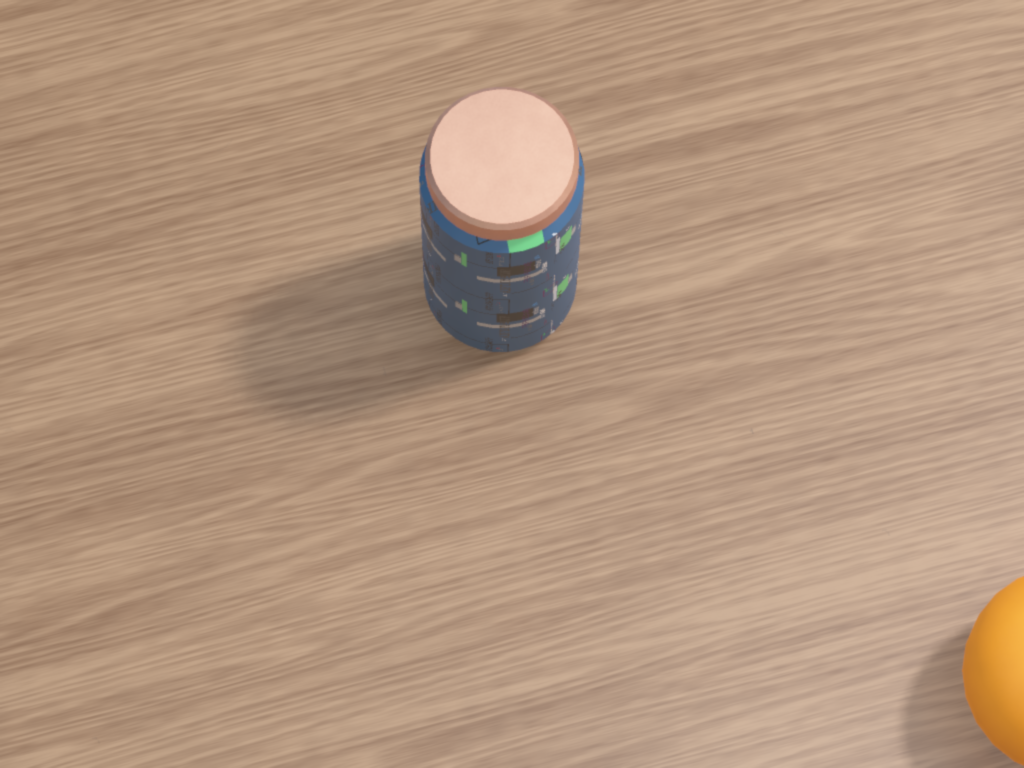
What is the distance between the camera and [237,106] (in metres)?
1.53

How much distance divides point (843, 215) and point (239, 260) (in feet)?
0.83

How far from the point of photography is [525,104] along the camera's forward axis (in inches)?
54.07

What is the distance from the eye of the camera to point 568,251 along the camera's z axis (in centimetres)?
141.5

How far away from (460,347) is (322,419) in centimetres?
6.5

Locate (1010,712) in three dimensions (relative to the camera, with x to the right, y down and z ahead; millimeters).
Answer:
(192, 126, 1388)

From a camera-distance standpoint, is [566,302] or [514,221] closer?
[514,221]

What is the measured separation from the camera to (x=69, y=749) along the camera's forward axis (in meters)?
1.44

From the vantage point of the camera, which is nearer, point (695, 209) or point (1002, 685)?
point (1002, 685)

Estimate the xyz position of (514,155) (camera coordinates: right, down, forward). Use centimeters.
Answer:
(0.1, -8.6, 136.7)

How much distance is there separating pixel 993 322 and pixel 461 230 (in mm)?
255

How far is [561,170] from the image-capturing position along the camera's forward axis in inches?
53.75

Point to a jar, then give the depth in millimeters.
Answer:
(501, 218), 1359 millimeters

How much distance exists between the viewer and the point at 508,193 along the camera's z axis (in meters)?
1.36

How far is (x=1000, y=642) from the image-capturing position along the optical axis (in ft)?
4.57

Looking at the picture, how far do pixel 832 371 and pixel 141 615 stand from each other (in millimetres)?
301

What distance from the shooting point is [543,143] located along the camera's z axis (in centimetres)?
136.9
